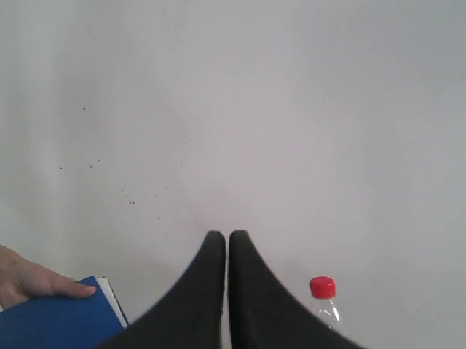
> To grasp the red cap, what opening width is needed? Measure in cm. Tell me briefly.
A gripper closing on the red cap needs an opening of about 3.2 cm.
